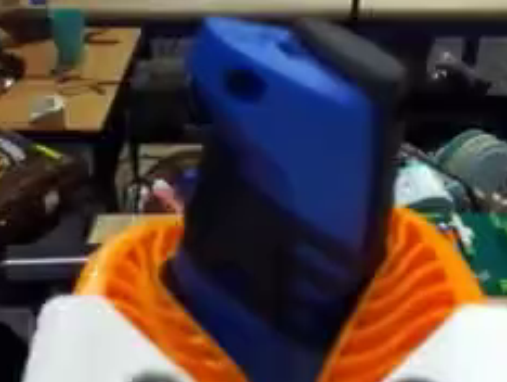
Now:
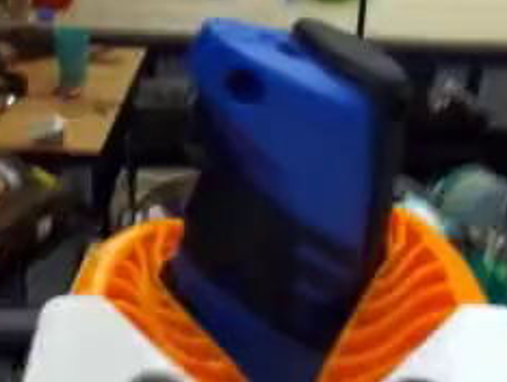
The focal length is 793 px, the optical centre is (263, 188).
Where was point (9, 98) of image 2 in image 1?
[7, 80]
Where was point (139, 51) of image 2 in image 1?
[135, 31]
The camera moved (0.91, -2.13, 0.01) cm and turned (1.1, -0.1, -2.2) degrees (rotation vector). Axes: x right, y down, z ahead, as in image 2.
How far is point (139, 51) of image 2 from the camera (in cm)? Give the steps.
Match in image 1: (135, 31)
Lens distortion: small
Without the rotation = (135, 31) rotated by (-1.1, 0.1, 2.2) degrees = (143, 42)
Disparity in y = 42 − 51 = -9 px, too small to triangulate
Depth ≈ 187.5 cm
